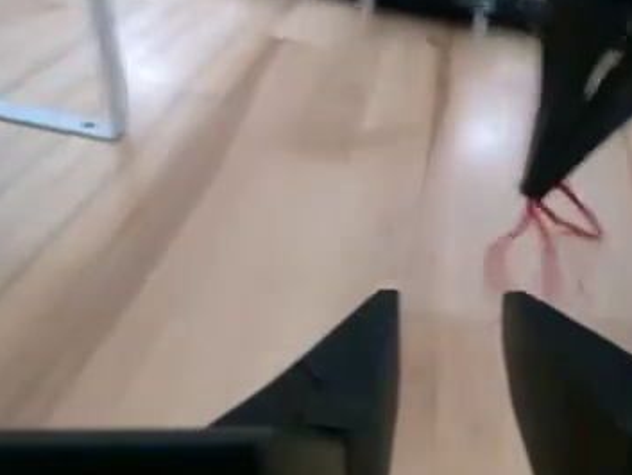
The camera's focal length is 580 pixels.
how far is it the spot at pixel [616, 119] to the spot at pixel [339, 312]
Options: 14cm | 8cm | 5cm
Answer:
14cm
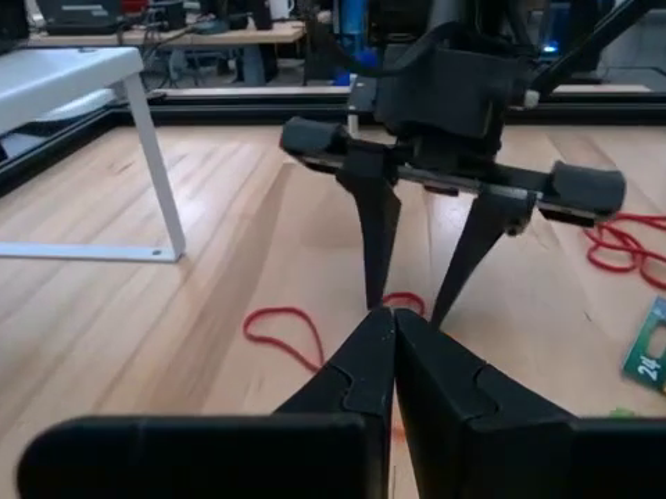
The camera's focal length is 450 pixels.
how far is it the spot at pixel [522, 291] to the spot at pixel [411, 162]
Options: 7cm | 28cm | 17cm | 11cm
Answer:
11cm
